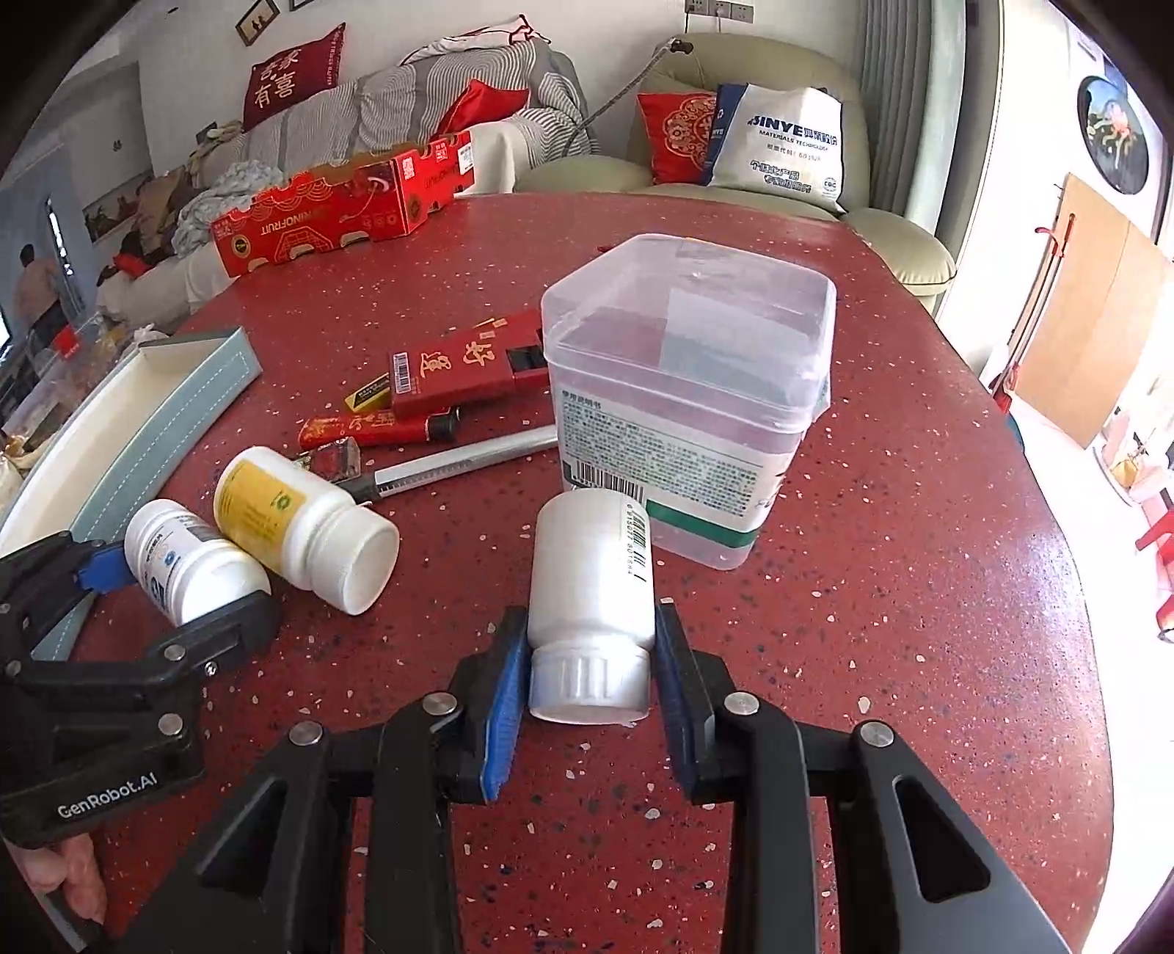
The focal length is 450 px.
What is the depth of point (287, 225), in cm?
35.3
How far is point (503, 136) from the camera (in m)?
0.751
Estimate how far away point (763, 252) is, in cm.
32.9
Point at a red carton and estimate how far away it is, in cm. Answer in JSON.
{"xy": [373, 197], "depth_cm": 34.2}
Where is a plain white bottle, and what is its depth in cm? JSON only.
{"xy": [593, 610], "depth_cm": 9.9}
